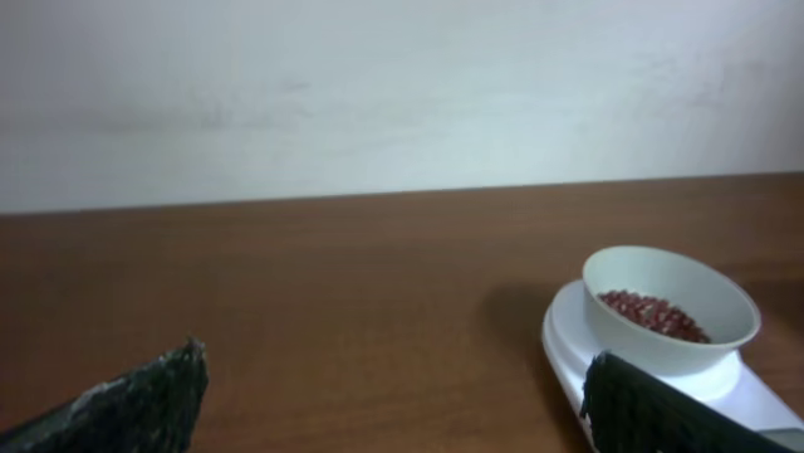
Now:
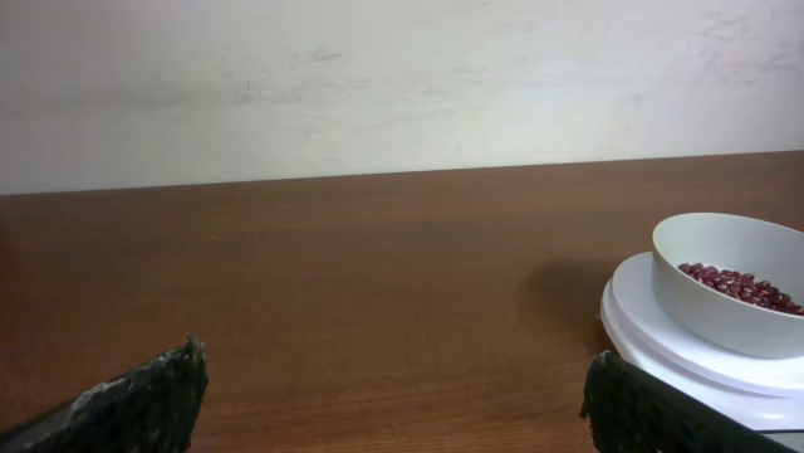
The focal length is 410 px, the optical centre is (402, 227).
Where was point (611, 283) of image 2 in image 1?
[551, 308]
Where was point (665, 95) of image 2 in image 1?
[608, 125]
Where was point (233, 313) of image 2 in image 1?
[204, 340]
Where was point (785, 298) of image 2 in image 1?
[690, 322]
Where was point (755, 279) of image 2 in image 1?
[670, 304]
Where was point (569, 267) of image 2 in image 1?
[518, 290]
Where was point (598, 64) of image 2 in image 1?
[548, 98]
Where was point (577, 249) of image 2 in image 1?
[526, 272]
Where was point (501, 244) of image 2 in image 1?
[458, 268]
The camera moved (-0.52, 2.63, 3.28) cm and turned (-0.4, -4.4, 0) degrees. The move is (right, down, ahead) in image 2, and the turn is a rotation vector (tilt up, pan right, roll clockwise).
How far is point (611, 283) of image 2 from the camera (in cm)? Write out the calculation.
In image 1: (551, 308)
Lens distortion: small
With the camera's turn undone = (551, 308) rotated by (0.4, 4.4, 0) degrees = (588, 308)
Disparity in y = 308 - 283 = 25 px
Pixels from centre = 308 - 227 = 81 px
Depth = (focal length * move down - pixels from centre * move ahead) / disparity = (410 * 2.63 - 81 * 3.28) / 25 = (1078.3 - 265.68) / 25 = 812.62 / 25 = 32.5 cm
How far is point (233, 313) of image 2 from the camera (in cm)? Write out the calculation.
In image 1: (204, 340)
Lens distortion: small
With the camera's turn undone = (204, 340) rotated by (0.4, 4.4, 0) degrees = (242, 333)
Disparity in y = 333 - 313 = 20 px
Pixels from centre = 333 - 227 = 106 px
Depth = (focal length * move down - pixels from centre * move ahead) / disparity = (410 * 2.63 - 106 * 3.28) / 20 = (1078.3 - 347.68) / 20 = 730.62 / 20 = 36.5 cm
